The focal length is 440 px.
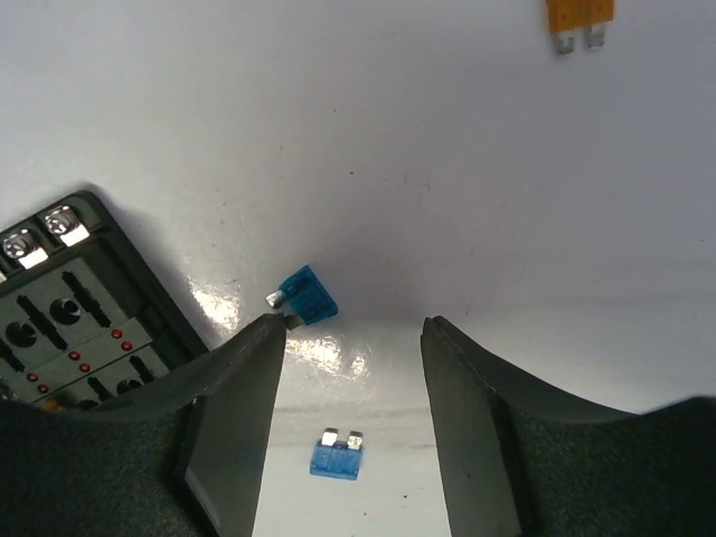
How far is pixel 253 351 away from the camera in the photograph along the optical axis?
10.8cm

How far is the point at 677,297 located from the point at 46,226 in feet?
0.703

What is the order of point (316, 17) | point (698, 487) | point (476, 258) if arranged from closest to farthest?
point (698, 487) < point (316, 17) < point (476, 258)

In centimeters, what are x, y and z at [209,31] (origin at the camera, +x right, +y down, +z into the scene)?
(-4.2, -6.6, 12.0)

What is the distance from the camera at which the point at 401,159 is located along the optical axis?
0.136 meters

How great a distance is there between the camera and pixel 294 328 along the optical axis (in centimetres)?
15.3

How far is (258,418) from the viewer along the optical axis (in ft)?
0.372

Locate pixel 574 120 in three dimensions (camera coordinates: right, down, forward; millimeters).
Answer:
(67, -47, 136)

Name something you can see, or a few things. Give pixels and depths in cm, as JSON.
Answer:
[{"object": "blue fuse", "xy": [310, 295], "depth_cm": 14.7}]

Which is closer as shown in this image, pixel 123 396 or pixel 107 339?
pixel 123 396

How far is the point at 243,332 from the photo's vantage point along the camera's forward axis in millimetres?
121

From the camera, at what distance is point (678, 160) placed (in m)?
0.143

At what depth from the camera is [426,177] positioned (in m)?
0.139

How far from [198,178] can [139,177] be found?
0.69 inches

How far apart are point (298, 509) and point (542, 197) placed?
15.4 centimetres

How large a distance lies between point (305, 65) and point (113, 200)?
7.1cm

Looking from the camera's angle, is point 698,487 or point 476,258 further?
point 476,258

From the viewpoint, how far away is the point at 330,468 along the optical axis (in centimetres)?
17.0
